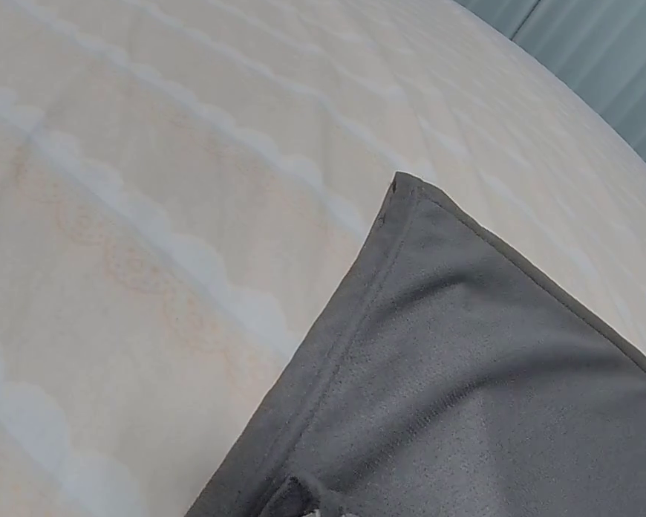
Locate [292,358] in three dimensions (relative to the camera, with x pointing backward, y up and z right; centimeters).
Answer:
(-13.0, -3.4, -1.1)

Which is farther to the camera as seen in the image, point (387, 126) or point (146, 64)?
point (387, 126)

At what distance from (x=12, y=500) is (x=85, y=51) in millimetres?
239

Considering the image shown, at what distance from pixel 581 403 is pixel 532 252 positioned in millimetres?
112

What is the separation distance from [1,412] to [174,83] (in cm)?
19.1

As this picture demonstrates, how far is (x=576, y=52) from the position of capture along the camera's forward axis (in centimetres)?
115.3

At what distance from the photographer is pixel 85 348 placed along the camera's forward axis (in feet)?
0.341

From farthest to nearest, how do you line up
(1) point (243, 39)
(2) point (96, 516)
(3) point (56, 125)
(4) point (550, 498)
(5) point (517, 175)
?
(5) point (517, 175) > (1) point (243, 39) > (3) point (56, 125) > (4) point (550, 498) > (2) point (96, 516)

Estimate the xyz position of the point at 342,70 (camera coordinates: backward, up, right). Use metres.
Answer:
(-0.306, 0.154, 0.015)

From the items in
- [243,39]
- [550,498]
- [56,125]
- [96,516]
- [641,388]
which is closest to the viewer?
[96,516]

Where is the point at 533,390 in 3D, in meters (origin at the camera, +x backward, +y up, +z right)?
(-0.159, -0.059, 0.099)

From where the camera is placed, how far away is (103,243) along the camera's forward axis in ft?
0.424

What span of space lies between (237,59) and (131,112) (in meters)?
0.107

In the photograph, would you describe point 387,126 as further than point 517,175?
No

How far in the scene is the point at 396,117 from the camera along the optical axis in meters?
0.282

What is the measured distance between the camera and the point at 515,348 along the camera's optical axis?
6.68 inches

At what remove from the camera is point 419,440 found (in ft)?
0.404

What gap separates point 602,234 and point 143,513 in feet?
1.410

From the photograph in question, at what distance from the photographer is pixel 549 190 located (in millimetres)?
335

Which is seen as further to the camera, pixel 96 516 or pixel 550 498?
pixel 550 498

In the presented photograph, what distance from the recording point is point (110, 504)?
0.263ft

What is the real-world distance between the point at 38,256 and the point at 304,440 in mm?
109

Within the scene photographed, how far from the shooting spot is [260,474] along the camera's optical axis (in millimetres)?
97
